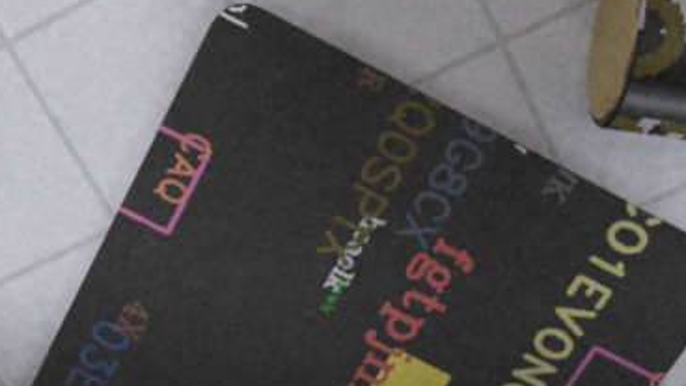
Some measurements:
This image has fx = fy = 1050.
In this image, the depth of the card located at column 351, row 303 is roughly 10.1cm.
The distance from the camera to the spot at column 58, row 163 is 9.7cm.
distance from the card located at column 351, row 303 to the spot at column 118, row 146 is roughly 2.7cm
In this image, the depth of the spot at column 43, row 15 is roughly 9.2cm.
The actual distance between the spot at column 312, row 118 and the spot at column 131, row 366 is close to 3.2cm.
